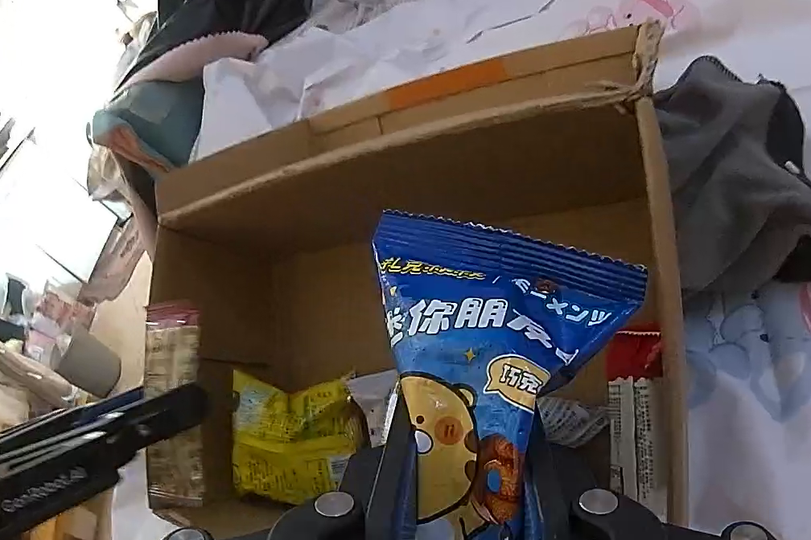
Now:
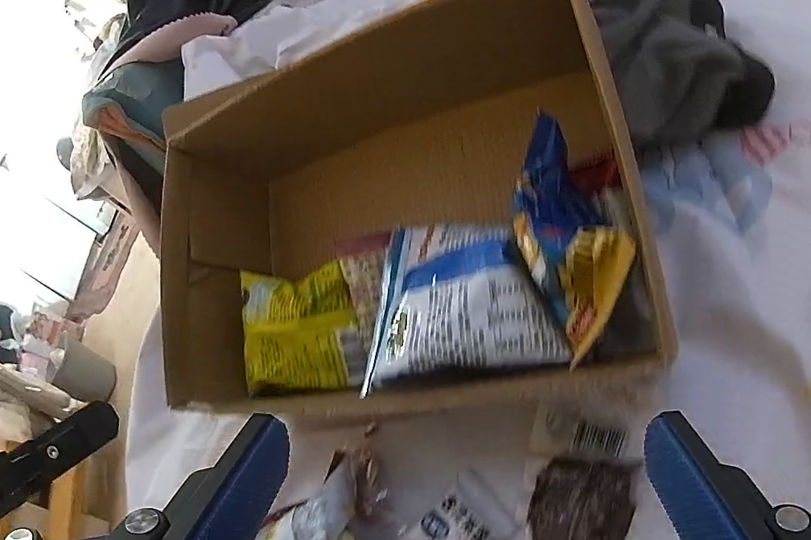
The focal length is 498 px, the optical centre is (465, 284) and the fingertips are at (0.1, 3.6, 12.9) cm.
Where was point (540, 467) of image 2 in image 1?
out of view
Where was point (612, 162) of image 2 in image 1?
[658, 341]
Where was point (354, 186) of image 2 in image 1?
[366, 291]
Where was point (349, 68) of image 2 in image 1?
[376, 170]
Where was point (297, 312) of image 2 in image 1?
[287, 434]
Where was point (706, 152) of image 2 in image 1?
[761, 304]
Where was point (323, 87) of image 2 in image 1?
[344, 184]
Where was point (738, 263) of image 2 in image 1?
[773, 458]
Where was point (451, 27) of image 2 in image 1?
[501, 142]
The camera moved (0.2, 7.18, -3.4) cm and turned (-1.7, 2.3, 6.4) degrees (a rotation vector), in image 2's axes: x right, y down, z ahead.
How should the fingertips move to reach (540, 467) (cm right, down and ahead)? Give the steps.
Same point in image 1: out of view, so can't triangulate
Estimated depth ≈ 23.6 cm
Right of the camera ≈ 3.7 cm
Down from the camera ≈ 9.2 cm
Offset = (right, down, depth) − fingertips = (3.7, 9.2, 23.6) − (0.1, 3.6, 12.9) = (3.6, 5.6, 10.7) cm
Between the fingers? no
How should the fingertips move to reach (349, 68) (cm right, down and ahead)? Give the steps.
Same point in image 1: (376, 170)
Lens distortion: too large to triangulate
Estimated depth ≈ 25.3 cm
Right of the camera ≈ -6.5 cm
Down from the camera ≈ -12.0 cm
Offset = (right, down, depth) − fingertips = (-6.5, -12.0, 25.3) − (0.1, 3.6, 12.9) = (-6.6, -15.6, 12.4) cm
Between the fingers? no
